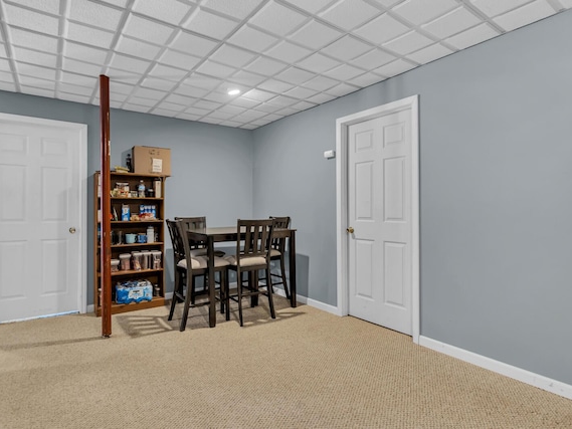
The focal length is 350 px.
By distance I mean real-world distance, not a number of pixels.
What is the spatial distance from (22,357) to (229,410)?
1954mm

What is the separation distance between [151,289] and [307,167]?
243cm

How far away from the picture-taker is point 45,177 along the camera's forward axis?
3.91 m

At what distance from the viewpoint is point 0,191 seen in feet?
12.0

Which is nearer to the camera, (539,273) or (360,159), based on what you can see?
(539,273)

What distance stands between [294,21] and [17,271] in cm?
383

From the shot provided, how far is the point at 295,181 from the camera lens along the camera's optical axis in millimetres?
4585

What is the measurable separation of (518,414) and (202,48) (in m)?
3.26

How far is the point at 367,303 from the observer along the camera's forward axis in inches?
146

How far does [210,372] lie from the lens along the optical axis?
2545 mm

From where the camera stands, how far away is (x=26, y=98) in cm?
374

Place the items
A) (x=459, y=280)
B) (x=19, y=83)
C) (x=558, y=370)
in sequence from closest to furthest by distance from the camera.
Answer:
1. (x=558, y=370)
2. (x=459, y=280)
3. (x=19, y=83)

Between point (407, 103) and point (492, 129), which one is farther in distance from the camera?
point (407, 103)

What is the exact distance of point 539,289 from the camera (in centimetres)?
232

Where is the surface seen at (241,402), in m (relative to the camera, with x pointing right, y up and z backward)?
(-0.27, -1.16, -2.14)

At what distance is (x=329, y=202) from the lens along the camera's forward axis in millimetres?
4063

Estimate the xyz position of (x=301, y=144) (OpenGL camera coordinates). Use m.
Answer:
(0.20, 0.91, -4.48)

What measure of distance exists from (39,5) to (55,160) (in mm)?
2253

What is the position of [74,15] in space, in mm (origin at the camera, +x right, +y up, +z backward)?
(-1350, 1274, -2219)

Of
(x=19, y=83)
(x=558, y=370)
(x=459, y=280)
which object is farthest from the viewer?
(x=19, y=83)

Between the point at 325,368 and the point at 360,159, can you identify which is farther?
the point at 360,159

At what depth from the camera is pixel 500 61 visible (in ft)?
8.25

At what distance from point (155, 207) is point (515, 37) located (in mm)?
3964
